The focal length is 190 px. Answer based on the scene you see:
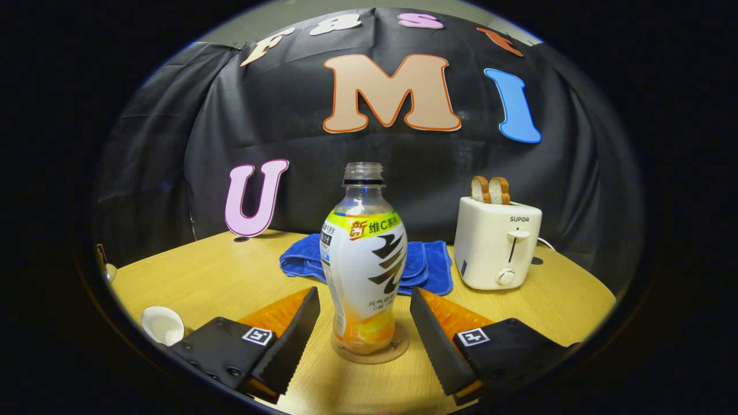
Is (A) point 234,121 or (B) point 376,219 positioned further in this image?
(A) point 234,121

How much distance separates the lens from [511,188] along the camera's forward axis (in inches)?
14.99

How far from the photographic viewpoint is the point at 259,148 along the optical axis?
20.10 inches

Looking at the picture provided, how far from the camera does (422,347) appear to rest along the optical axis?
14.8 centimetres

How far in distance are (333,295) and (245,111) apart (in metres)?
0.748

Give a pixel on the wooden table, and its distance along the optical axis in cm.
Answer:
(230,276), 26.4 cm

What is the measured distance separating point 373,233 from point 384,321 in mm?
91

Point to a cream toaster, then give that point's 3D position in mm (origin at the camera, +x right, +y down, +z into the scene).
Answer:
(499, 247), at (185, 58, 214)

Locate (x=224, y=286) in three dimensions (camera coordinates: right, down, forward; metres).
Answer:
(-0.261, 0.151, 0.228)

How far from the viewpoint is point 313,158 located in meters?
0.505

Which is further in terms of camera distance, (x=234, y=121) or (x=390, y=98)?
(x=234, y=121)

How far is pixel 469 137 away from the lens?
38.4cm

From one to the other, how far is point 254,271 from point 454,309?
1.152 ft

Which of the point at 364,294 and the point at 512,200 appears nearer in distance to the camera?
the point at 364,294

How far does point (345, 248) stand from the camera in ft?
0.321

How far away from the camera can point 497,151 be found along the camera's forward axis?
37.1cm

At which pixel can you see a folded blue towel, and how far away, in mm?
(430, 268), 324 mm

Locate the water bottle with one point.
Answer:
(366, 271)

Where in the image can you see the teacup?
[163, 324]

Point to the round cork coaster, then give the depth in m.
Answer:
[398, 349], 0.146 m

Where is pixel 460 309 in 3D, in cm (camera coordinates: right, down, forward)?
(6.1, 7.4, 9.8)

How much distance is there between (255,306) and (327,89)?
62.1 centimetres

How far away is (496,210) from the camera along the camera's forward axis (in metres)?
0.214
